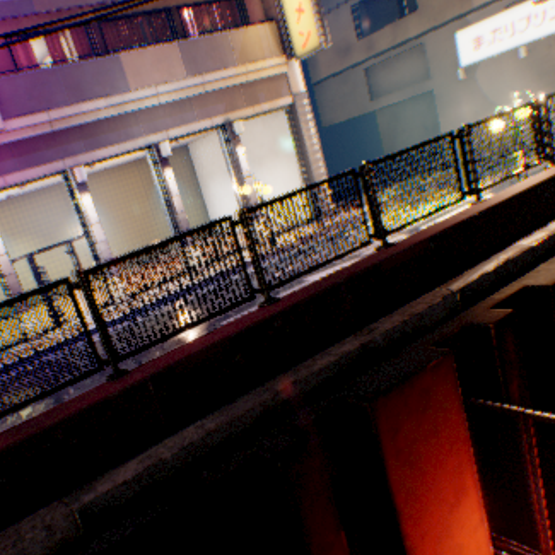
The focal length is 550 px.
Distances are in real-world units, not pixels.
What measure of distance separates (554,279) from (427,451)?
3.50 m

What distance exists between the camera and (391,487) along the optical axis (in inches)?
262

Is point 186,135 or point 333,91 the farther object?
point 333,91

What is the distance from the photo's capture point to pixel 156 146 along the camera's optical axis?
1725cm

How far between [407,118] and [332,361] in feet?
101

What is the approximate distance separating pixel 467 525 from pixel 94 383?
675 centimetres

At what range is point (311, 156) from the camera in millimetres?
20954

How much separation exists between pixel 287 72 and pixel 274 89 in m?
0.84

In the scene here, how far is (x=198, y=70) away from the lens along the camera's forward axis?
58.9 feet

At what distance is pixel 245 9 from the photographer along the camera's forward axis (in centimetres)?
2080

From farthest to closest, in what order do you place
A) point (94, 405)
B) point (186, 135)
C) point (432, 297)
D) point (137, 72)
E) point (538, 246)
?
point (186, 135) → point (137, 72) → point (538, 246) → point (432, 297) → point (94, 405)

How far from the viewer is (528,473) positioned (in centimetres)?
761

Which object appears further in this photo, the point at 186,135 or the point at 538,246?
the point at 186,135

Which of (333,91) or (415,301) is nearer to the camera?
(415,301)

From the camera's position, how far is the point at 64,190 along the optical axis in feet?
74.1

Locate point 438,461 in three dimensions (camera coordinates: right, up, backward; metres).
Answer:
(2.01, -2.40, -7.16)

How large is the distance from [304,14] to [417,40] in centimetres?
1100

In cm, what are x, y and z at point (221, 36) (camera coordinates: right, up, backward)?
(-196, 763, -1844)

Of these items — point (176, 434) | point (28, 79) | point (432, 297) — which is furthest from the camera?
point (28, 79)

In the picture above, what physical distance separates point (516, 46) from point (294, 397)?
2271 cm

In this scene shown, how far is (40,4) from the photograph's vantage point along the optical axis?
1493 cm

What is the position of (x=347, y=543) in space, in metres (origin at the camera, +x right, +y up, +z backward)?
(0.85, -3.35, -6.71)

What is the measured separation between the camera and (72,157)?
1558 cm
